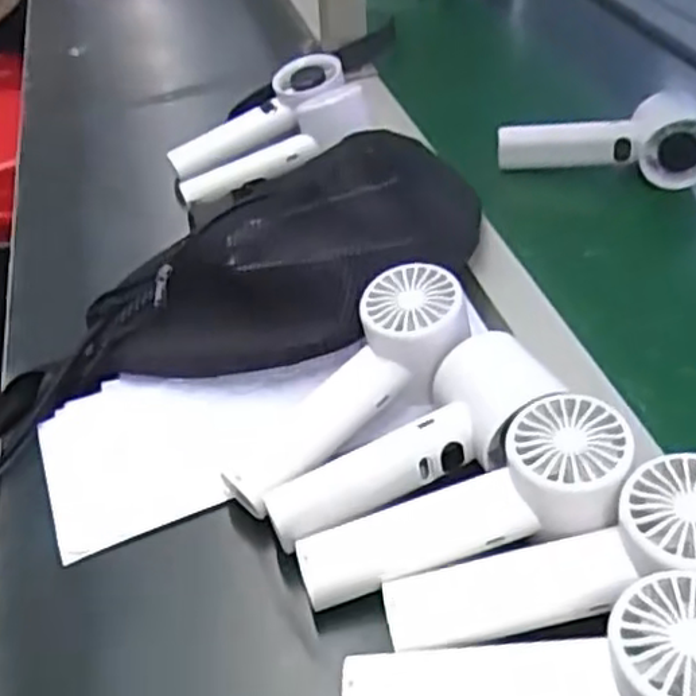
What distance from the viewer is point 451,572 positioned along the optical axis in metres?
0.371

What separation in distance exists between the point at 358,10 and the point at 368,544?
0.834m

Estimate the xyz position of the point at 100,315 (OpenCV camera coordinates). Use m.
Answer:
(-0.154, -0.020, 0.529)

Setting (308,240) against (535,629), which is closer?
(535,629)

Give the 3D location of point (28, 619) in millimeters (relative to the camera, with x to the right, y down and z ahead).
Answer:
(-151, 128, 409)

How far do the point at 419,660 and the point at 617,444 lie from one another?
0.398ft

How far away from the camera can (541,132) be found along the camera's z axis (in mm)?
625

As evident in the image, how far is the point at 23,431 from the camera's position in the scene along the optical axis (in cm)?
48.3

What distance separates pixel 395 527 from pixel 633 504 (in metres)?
0.104

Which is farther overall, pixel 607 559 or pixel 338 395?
pixel 338 395

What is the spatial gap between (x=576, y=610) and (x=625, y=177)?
39.4 cm

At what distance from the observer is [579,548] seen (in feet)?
1.192

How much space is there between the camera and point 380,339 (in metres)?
0.440

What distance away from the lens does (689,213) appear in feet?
2.069

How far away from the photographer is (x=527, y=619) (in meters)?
0.347

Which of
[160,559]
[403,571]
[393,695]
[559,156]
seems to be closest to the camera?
[393,695]

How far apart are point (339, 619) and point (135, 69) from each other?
741 millimetres

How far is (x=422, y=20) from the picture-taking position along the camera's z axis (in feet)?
3.745

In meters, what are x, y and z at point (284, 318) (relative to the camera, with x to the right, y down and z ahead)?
(-0.037, -0.017, 0.490)

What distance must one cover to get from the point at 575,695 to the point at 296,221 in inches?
12.85

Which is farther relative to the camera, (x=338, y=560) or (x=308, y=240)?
(x=308, y=240)

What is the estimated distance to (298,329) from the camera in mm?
483

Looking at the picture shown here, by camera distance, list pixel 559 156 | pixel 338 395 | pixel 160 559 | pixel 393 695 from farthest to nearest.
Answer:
pixel 559 156 → pixel 338 395 → pixel 160 559 → pixel 393 695
